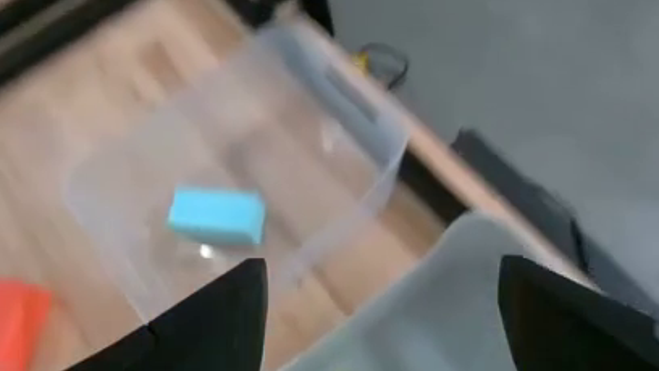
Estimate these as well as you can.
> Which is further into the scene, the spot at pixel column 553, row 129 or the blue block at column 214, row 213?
The more distant is the spot at pixel column 553, row 129.
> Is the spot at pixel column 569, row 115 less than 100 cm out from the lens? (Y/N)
N
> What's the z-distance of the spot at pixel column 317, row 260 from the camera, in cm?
Around 38.7 cm.
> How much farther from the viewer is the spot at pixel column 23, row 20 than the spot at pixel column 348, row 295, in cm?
The spot at pixel column 23, row 20 sits 13.9 cm further back.
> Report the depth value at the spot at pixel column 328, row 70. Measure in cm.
I'd estimate 41.1 cm.
